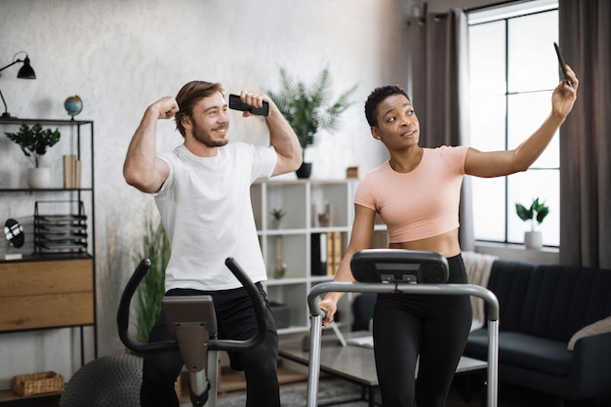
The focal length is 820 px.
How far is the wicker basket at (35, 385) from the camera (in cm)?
498.4
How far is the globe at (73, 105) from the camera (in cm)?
517.6
